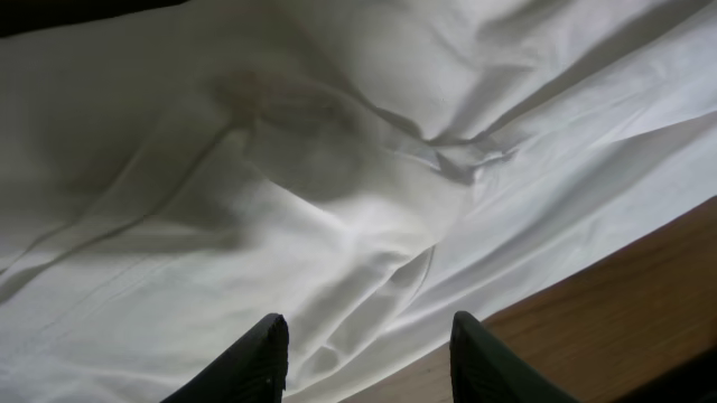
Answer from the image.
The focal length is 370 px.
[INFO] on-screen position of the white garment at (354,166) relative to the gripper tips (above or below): above
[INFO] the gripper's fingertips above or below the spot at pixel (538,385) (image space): above
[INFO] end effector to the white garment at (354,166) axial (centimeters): 7.3
